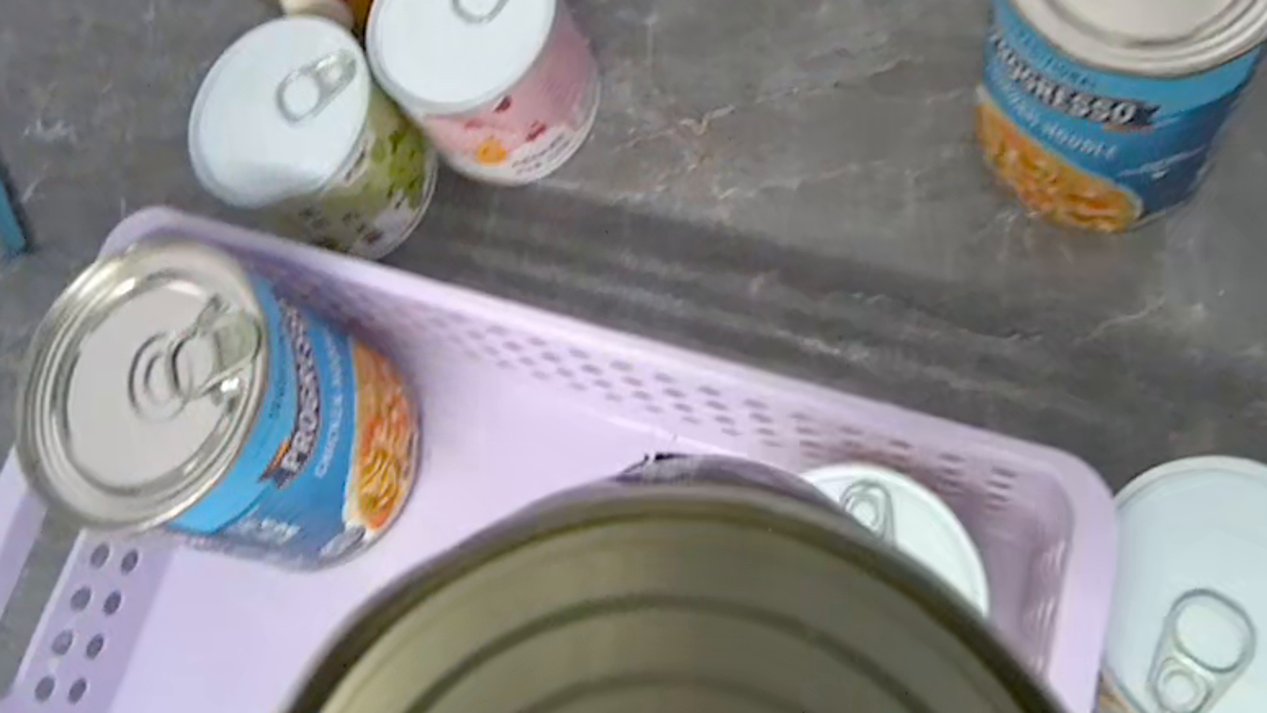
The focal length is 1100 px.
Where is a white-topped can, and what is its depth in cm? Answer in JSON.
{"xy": [484, 61], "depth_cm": 40.4}
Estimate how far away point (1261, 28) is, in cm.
29.7
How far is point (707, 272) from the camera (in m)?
0.424
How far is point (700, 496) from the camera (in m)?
0.084
